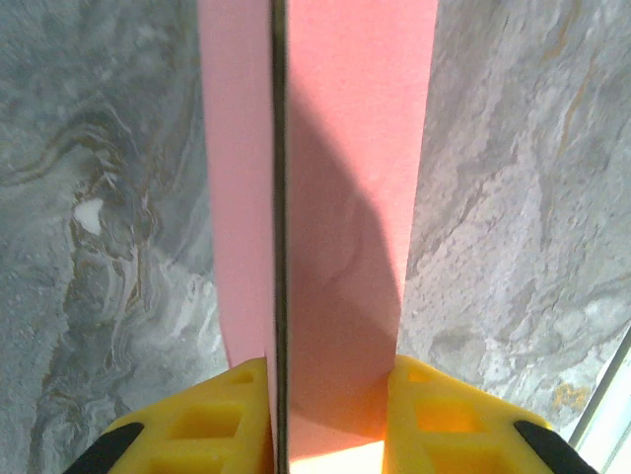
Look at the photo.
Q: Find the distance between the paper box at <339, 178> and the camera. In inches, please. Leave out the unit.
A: 2.4
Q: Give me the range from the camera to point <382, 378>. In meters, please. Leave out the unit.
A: 0.081
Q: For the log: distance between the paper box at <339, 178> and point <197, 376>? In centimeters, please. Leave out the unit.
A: 21.7
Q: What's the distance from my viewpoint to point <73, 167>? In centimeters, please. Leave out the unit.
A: 21.3
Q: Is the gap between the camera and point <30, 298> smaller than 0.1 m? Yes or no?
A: No.
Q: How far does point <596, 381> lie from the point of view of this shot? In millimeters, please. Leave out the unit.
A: 199
